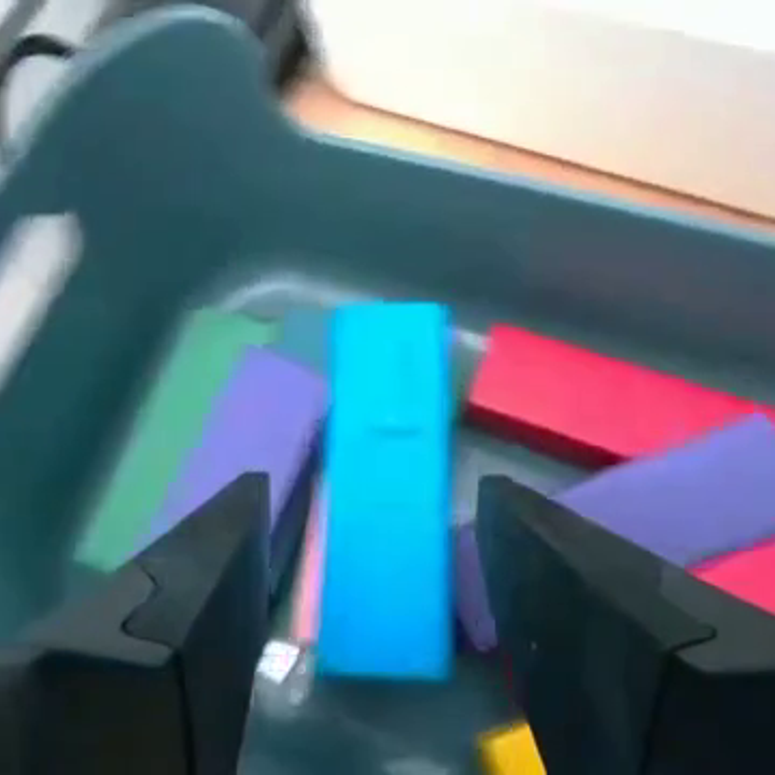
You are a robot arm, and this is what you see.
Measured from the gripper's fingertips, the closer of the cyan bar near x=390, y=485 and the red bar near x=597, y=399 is the cyan bar.
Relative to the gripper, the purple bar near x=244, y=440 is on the left.
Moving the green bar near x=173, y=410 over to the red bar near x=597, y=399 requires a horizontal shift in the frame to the right.
